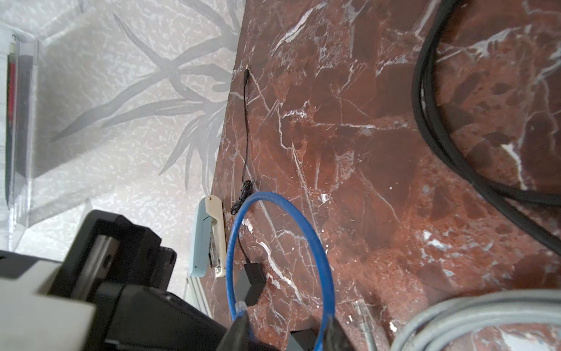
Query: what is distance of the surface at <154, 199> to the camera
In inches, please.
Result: Its depth is about 23.7 in.
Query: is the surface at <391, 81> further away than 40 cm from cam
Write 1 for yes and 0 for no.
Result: 0
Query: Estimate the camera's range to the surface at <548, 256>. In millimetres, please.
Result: Somewhere near 123 mm.
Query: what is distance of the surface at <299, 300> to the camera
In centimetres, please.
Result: The depth is 28.0 cm.
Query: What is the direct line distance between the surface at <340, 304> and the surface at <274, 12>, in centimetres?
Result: The distance is about 40.4 cm.
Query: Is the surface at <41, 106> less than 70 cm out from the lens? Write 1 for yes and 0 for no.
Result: 1
